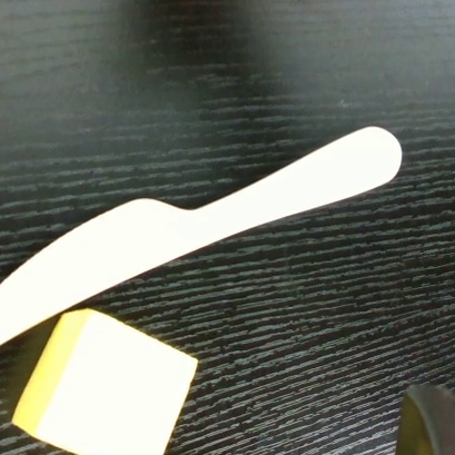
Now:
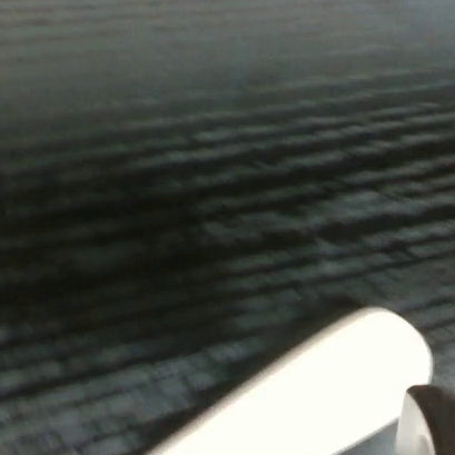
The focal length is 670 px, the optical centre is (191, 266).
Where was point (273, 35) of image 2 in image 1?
out of view
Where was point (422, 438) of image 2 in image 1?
on the gripper
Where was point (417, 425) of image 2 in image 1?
on the gripper
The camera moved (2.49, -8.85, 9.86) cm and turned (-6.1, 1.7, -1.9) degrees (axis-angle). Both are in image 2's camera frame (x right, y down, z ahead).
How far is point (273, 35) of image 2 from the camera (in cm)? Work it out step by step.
Match in image 1: out of view, so can't triangulate
Depth by eye ≈ 18.6 cm
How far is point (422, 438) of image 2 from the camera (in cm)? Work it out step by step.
Match in image 1: it moves with the camera, so can't triangulate
Depth by eye ≈ 9.8 cm
